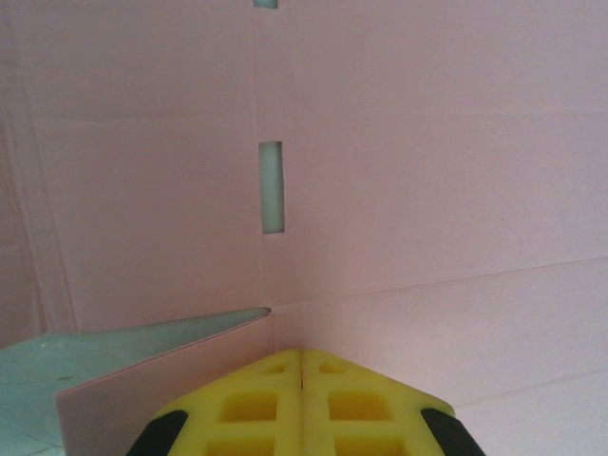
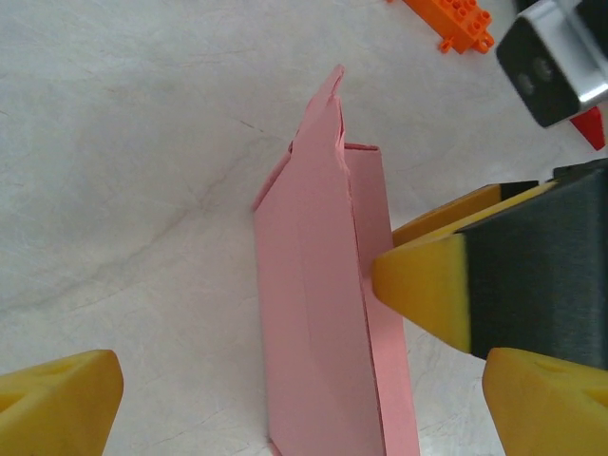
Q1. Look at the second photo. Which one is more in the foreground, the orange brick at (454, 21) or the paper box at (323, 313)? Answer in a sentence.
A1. Comparing how far the orange brick at (454, 21) and the paper box at (323, 313) are from the camera, the nearer is the paper box.

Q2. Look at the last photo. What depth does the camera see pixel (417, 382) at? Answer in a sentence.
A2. Relative to the camera, pixel (417, 382) sits at a depth of 0.256m.

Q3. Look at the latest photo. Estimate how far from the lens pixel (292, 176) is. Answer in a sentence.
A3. Pixel (292, 176) appears at a camera distance of 0.160m.

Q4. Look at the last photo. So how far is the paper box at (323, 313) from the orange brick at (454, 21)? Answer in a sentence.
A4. The distance from the paper box at (323, 313) to the orange brick at (454, 21) is 0.293m.

